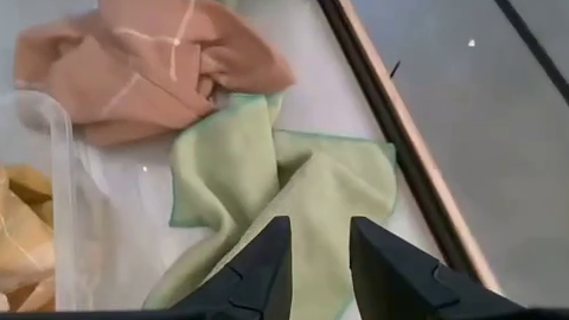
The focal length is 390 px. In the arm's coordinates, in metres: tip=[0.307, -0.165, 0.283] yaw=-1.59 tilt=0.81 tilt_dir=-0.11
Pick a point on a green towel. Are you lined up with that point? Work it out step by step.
Green towel: pixel (259, 172)
Going straight down, the gripper lands at: (269, 315)
Error right in the picture ≈ -0.015 m
Error up in the picture ≈ 0.127 m
Picture right, in the arm's axes = (cos(yaw), sin(yaw)) = (cos(-1.59), sin(-1.59)) = (-0.019, -1.000)
Picture up, in the arm's axes = (-sin(yaw), cos(yaw)) = (1.000, -0.019)
Move = error right · picture right + error up · picture up = -0.015 · (-0.019, -1.000) + 0.127 · (1.000, -0.019) = (0.127, 0.013) m
Goal = tip + move = (0.307, -0.165) + (0.127, 0.013) = (0.434, -0.152) m
Length of the move = √(0.127² + 0.013²) = 0.128 m
Lined up (within 0.02 m)? 0.128 ≥ 0.02, so no
